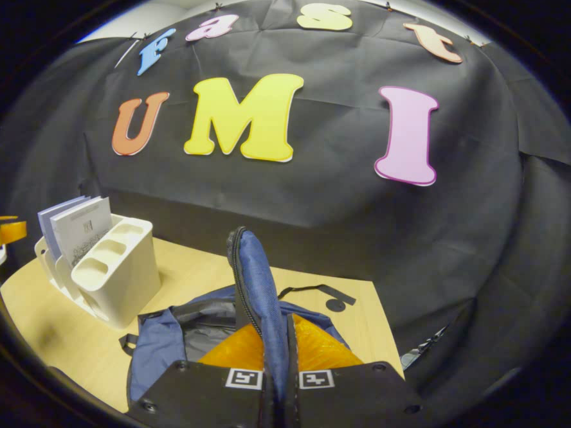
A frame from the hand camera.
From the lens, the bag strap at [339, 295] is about 20.3 inches away.
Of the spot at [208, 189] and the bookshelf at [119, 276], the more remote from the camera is the spot at [208, 189].
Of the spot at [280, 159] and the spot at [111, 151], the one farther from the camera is the spot at [111, 151].
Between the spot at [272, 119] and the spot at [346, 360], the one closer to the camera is the spot at [346, 360].
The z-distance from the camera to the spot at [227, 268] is 23.0 inches.
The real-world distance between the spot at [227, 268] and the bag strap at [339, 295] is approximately 13.1 inches.
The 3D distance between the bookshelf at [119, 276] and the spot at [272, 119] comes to 21.3 inches.
